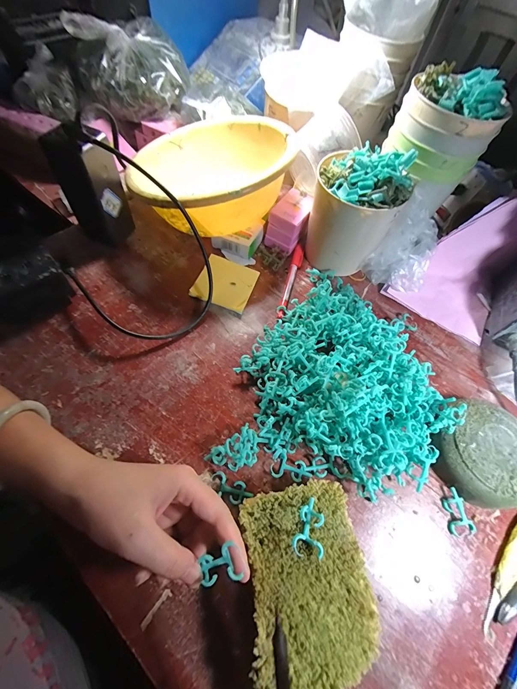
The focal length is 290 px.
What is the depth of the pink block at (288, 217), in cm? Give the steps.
Edge pixels: (297, 189), (273, 248)
Real size parallel to the image plane ≈ 9.3 cm
Size in pixels = √((297 − 273)² + (248 − 189)²) = 64 px
Depth = focal length × real size / size in pixels = 290 × 9.3 / 64 = 42.1 cm
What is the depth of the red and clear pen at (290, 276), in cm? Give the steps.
Edge pixels: (300, 243), (280, 319)
Real size parallel to the image plane ≈ 11.0 cm
Size in pixels = √((300 − 280)² + (319 − 243)²) = 79 px
Depth = focal length × real size / size in pixels = 290 × 11.0 / 79 = 40.4 cm
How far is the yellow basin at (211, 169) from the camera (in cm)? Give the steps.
Edge pixels: (124, 178), (299, 150)
Real size parallel to the image plane ≈ 25.5 cm
Size in pixels = √((299 − 124)² + (178 − 150)²) = 177 px
Depth = focal length × real size / size in pixels = 290 × 25.5 / 177 = 41.8 cm
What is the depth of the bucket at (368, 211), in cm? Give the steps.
Edge pixels: (354, 149), (354, 274)
Real size parallel to the image plane ≈ 16.3 cm
Size in pixels = 274 − 149 = 125 px
Depth = focal length × real size / size in pixels = 290 × 16.3 / 125 = 37.8 cm
